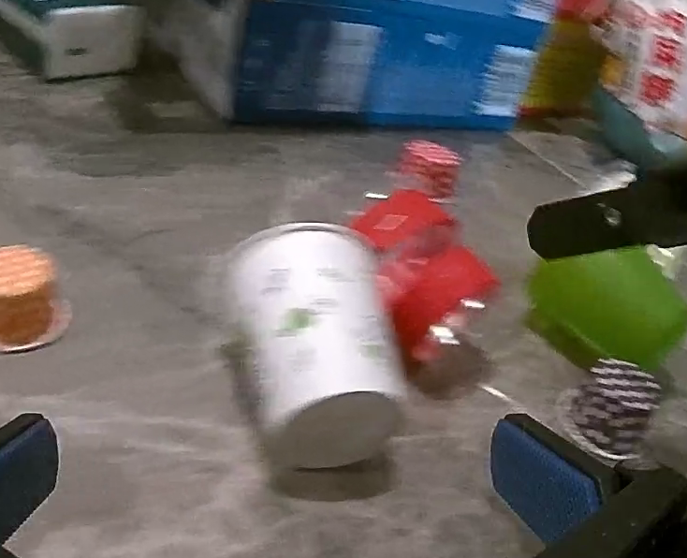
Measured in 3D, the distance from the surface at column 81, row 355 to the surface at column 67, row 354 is 6 millimeters.
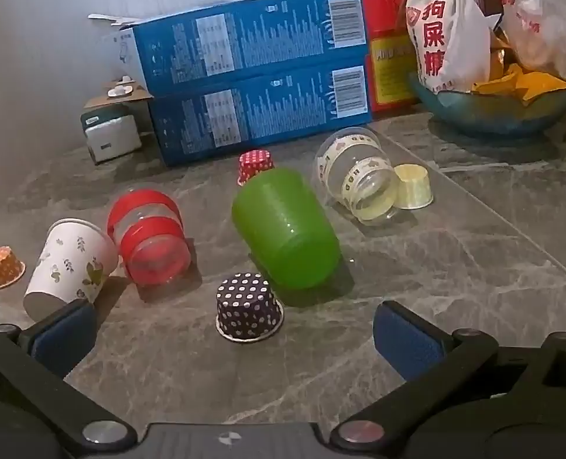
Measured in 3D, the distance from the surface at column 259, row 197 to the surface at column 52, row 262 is 174 millimeters.
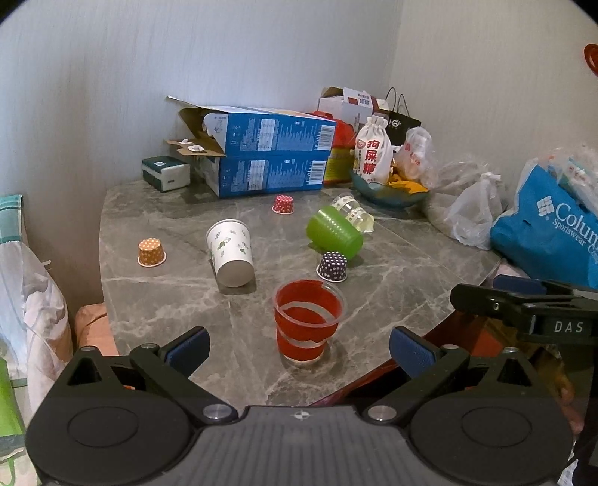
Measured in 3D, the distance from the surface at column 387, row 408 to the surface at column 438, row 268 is 526 millimeters.
